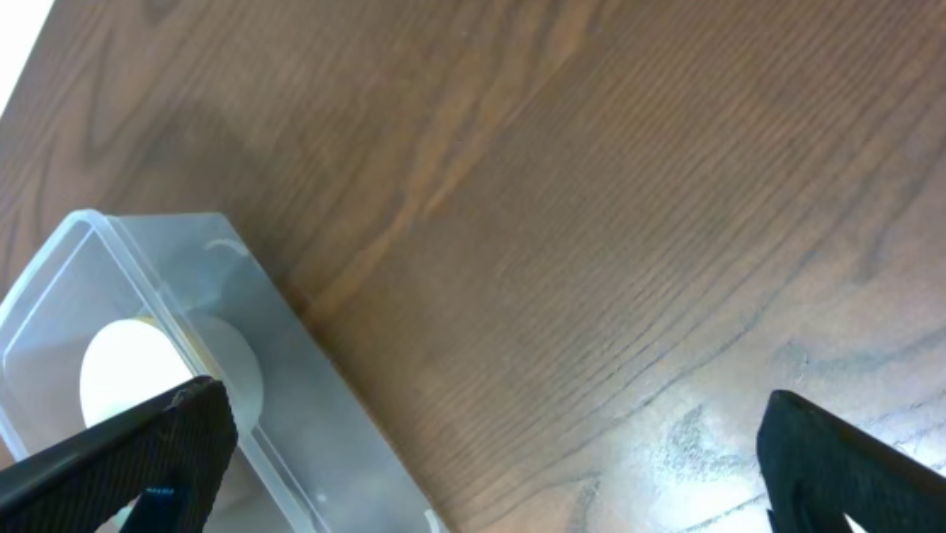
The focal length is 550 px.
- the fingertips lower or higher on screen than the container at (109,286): lower
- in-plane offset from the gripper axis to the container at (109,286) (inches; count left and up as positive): (10.3, -4.8)
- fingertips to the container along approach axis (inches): 9.9
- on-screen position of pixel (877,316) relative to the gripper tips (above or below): above
